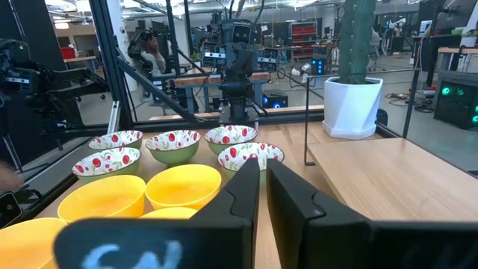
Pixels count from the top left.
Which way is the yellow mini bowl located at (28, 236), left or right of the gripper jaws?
Left.

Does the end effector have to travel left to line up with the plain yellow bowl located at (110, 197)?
Yes.

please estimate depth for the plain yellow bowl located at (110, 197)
About 43.9 centimeters.

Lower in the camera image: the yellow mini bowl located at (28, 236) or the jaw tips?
The yellow mini bowl located at (28, 236).

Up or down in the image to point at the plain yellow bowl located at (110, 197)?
Down.

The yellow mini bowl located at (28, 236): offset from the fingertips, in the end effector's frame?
29.5 centimeters left, 19.0 centimeters down, 15.9 centimeters forward.

